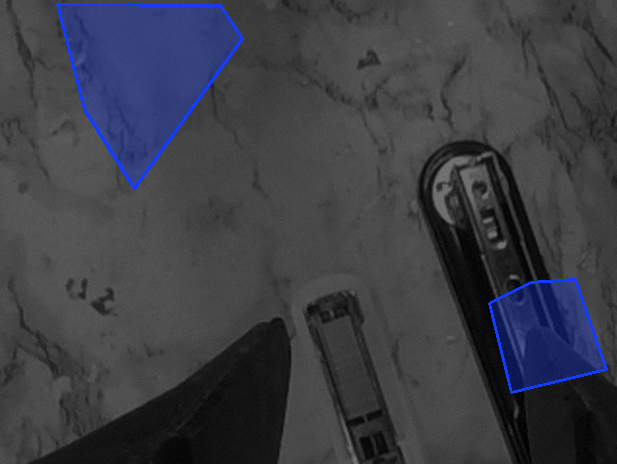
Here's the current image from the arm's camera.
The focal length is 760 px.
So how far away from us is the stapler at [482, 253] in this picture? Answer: 25.7 centimeters
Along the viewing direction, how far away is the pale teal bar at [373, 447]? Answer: 25.2 centimeters
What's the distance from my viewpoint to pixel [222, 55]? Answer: 30.8 centimeters
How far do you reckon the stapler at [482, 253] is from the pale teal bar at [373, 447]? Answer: 7.5 centimeters
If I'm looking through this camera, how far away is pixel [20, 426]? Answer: 29.4 centimeters
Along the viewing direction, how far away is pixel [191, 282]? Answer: 29.5 centimeters
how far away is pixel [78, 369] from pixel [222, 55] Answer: 13.1 centimeters
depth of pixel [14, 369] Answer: 29.8 centimeters
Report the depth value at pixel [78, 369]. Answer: 29.5 centimeters
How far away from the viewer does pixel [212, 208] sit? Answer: 29.9 centimeters
